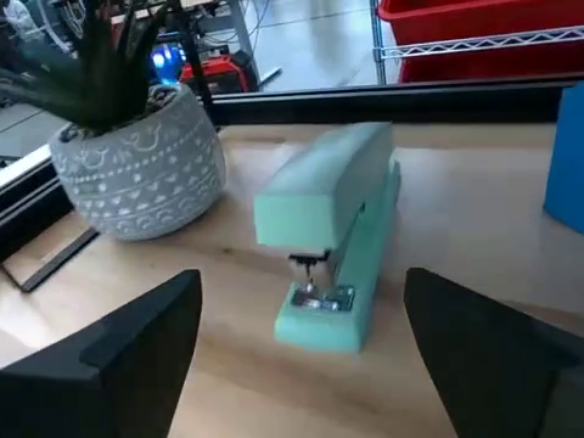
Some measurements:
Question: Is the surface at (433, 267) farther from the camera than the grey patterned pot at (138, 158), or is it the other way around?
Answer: The grey patterned pot at (138, 158)

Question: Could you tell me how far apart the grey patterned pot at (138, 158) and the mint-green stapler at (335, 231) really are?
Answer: Approx. 12.2 centimetres

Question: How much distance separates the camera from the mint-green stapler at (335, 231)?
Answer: Approx. 12.6 centimetres

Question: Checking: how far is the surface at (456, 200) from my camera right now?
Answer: Approx. 20.0 centimetres

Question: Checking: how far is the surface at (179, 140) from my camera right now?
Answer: Approx. 20.8 centimetres

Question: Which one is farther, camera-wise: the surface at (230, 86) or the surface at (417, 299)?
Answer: The surface at (230, 86)

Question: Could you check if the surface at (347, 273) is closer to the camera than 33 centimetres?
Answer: Yes

